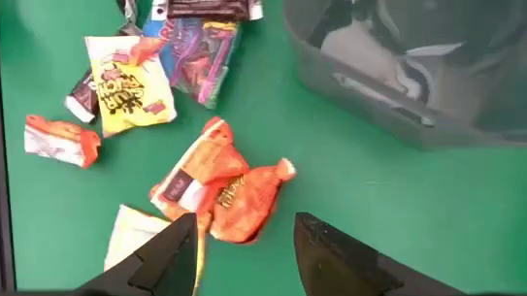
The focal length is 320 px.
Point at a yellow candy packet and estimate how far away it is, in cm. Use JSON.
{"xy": [135, 95], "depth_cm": 23.4}
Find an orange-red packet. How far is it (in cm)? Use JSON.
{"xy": [57, 140], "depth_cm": 24.5}
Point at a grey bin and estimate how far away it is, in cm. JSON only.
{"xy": [419, 61], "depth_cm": 21.6}
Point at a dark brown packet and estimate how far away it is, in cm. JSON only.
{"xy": [81, 100], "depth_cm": 26.2}
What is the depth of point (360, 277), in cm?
6.9
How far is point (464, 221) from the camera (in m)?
0.205
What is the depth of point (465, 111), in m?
0.207
